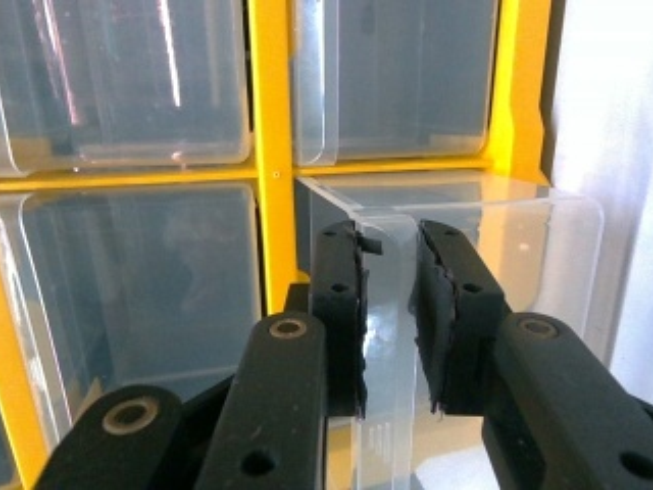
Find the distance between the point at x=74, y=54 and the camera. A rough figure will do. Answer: 0.14 meters from the camera.
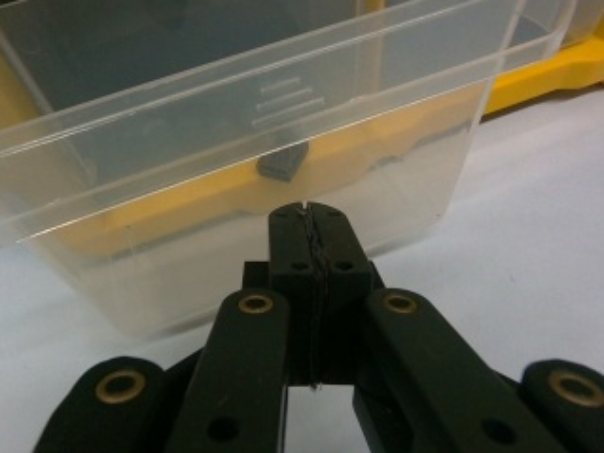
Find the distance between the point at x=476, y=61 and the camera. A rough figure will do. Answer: 0.11 meters from the camera.
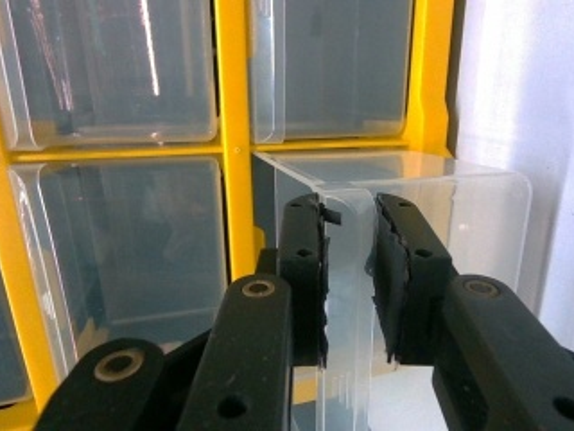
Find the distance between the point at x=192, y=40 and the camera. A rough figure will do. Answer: 0.17 meters from the camera.
